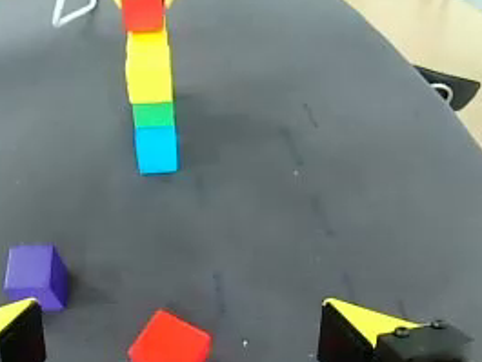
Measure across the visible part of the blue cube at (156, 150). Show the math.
Real size ≈ 3.4 cm
Opposite edges: (154, 128), (158, 172)
Apparent size = √((158 - 154)² + (172 - 128)²) = 44 px
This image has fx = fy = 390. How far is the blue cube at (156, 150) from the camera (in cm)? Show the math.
Depth = focal length × real size / apparent size = 390 × 3.4 / 44 = 30.1 cm
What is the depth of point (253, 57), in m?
0.432
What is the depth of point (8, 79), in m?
0.420
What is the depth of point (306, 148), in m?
0.319
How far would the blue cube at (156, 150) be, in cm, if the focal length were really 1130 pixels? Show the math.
Depth = focal length × real size / apparent size = 1130 × 3.4 / 44 = 87.3 cm
